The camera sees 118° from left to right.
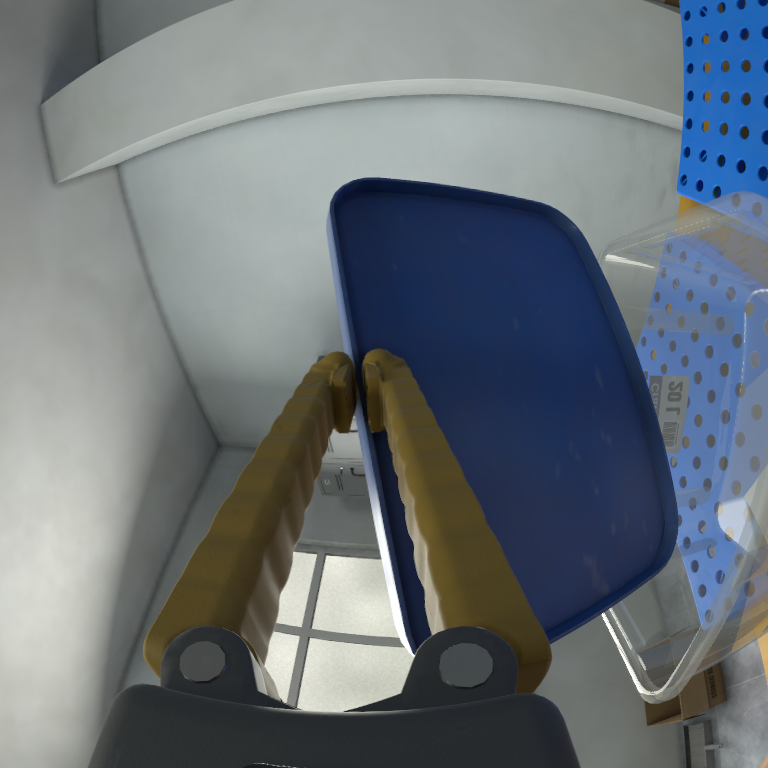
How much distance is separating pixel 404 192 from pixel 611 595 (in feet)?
1.33

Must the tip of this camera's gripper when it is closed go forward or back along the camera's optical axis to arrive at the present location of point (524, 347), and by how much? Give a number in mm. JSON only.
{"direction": "forward", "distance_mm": 63}

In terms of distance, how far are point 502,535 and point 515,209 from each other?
33.0cm

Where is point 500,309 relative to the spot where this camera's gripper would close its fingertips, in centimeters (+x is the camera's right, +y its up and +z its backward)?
(11.5, 6.4, -7.0)

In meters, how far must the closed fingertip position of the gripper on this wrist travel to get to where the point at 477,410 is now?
0.09

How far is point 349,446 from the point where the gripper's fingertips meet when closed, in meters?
1.45

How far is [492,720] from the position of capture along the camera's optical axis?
33 millimetres

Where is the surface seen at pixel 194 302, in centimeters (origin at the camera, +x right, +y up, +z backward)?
(-100.4, 43.2, -176.5)

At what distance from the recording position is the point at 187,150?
126.7 cm

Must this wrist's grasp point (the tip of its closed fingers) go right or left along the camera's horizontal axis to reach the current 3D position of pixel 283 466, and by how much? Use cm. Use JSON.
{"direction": "left", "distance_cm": 1.8}

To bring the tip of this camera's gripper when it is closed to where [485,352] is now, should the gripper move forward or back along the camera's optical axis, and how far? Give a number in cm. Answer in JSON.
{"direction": "forward", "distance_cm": 5.0}

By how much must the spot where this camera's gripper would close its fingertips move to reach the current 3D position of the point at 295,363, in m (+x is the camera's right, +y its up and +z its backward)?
(-0.460, 0.110, -1.725)

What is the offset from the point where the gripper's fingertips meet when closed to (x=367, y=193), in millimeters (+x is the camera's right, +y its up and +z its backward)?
(0, 175, -78)

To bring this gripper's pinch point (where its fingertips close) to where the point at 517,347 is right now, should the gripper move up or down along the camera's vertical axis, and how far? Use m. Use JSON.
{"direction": "up", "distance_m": 0.030}

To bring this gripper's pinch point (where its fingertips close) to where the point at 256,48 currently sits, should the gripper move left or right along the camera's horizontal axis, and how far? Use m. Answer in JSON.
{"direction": "left", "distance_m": 0.353}

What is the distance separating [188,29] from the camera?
653 mm

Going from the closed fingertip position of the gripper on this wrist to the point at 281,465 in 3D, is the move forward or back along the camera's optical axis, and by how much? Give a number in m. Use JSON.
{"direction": "back", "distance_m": 0.114}

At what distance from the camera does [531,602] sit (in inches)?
8.80

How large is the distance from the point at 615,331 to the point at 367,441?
29.5 cm

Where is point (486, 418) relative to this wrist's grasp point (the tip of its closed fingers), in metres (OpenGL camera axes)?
(0.090, -0.025, -0.030)
